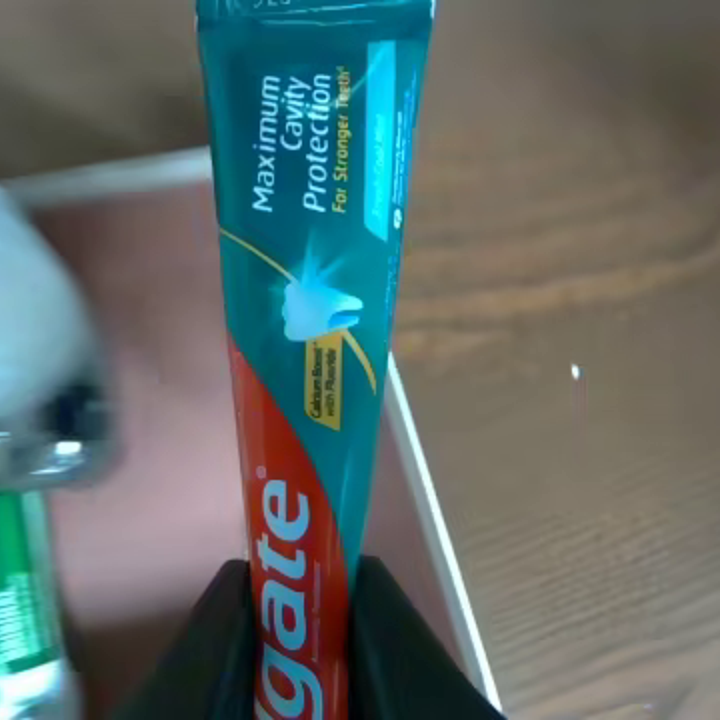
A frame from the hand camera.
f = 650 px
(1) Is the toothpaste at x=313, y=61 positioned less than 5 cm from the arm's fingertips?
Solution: No
